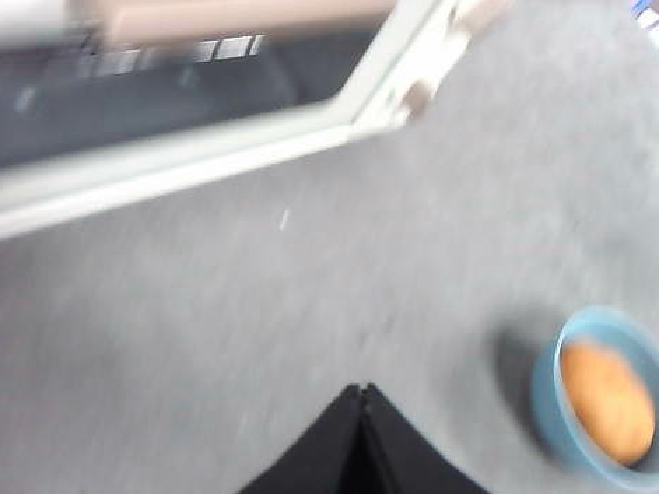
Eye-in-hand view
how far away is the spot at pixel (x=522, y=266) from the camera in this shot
52.6 centimetres

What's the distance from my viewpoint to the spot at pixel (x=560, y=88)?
67.5 centimetres

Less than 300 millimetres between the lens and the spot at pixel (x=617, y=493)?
no

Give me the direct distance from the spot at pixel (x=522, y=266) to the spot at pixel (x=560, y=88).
25.1 centimetres

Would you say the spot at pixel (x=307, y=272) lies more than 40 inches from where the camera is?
no

